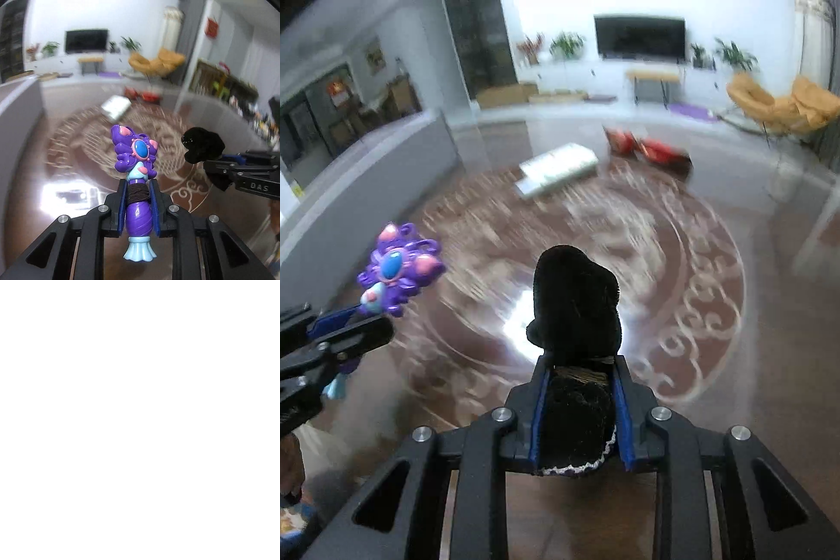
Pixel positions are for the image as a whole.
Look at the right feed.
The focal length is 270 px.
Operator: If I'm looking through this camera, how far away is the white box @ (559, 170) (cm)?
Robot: It's roughly 28.0 cm from the lens.
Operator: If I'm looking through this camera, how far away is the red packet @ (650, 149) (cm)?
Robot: It's roughly 28.8 cm from the lens.
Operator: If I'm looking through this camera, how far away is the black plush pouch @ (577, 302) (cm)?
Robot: It's roughly 10.2 cm from the lens.
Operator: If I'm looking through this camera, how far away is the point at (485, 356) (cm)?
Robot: It's roughly 17.6 cm from the lens.
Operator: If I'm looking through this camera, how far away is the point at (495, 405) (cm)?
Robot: It's roughly 15.3 cm from the lens.
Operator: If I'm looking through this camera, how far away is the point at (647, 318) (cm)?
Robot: It's roughly 17.4 cm from the lens.
